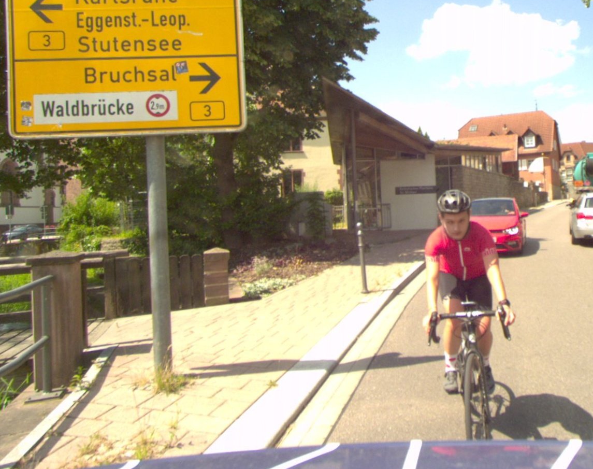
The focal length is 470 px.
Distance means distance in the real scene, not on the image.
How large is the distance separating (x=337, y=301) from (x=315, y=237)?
6897 mm

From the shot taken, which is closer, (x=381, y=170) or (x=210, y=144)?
(x=210, y=144)

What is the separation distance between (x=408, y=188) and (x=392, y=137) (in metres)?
3.84

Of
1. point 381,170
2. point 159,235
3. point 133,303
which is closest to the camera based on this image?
point 133,303

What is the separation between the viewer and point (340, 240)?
16.0m

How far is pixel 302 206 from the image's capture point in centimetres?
1718

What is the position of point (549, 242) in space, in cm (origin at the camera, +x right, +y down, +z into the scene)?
(801, 30, 1365)

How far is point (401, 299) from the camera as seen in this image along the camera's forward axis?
760 centimetres

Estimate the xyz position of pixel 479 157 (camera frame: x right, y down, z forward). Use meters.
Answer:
(10.15, -4.23, 24.58)

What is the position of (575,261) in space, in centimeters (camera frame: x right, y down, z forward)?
(633, 67, 967)

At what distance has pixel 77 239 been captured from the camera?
21549 mm

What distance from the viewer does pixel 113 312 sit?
6.82m

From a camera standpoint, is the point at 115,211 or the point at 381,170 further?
the point at 115,211

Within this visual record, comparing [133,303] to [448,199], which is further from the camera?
[448,199]

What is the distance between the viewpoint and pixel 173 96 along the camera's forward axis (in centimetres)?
391

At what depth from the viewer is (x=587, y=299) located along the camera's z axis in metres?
6.49

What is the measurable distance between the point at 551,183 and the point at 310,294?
169 ft

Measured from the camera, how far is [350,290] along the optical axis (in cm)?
809

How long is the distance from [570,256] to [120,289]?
9624 millimetres

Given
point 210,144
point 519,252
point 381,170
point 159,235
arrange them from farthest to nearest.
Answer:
point 381,170 > point 159,235 > point 519,252 > point 210,144

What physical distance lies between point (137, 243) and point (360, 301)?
36.4 feet

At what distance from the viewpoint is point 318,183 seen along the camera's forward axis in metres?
36.8

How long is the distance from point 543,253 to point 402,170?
8.70 meters
